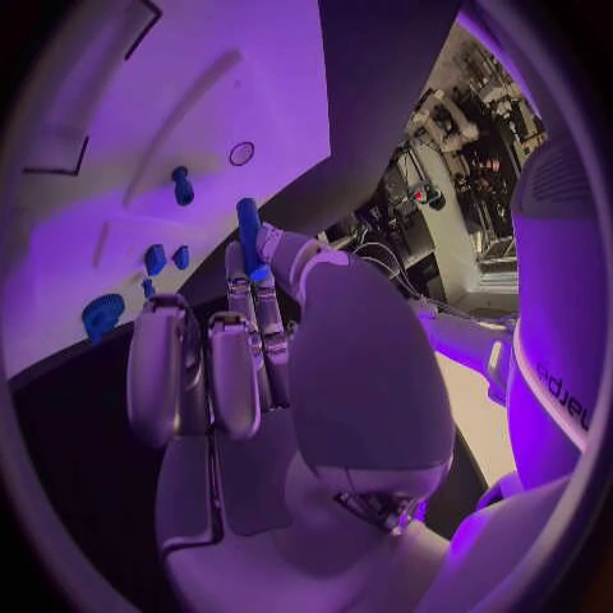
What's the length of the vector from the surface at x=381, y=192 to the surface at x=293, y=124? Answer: 51.9 cm
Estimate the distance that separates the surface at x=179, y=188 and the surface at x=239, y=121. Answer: 5.5 cm
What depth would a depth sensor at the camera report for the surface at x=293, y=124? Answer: 11.9 cm
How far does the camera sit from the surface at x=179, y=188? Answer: 8.9 cm
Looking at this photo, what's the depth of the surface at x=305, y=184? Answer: 23.8 cm
